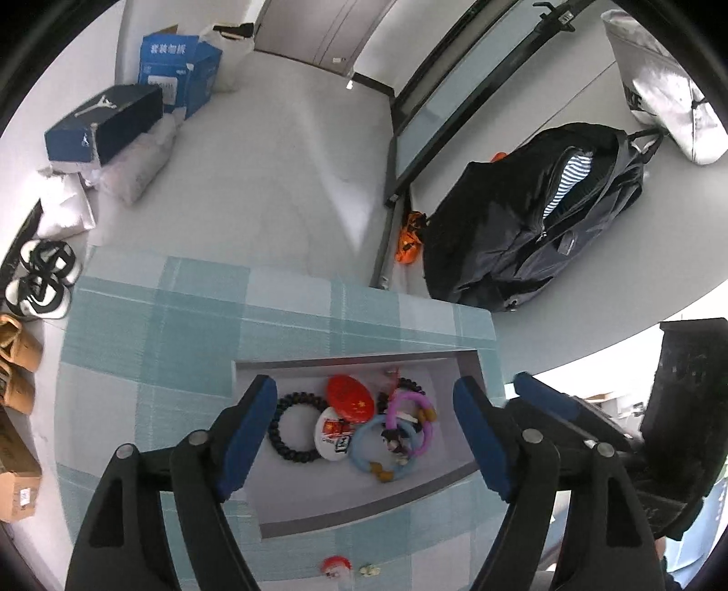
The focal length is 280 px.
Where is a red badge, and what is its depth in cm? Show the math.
Pixel: (347, 394)
Endpoints: (329, 378), (370, 419)
Size in the image = sqrt((370 - 329)^2 + (419 - 378)^2) = 58 px
Real size ≈ 4.3 cm
Distance = focal length * real size / size in the image = 280 * 4.3 / 58 = 20.8 cm
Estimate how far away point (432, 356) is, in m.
0.21
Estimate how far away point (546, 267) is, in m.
0.38
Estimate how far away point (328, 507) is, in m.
0.17
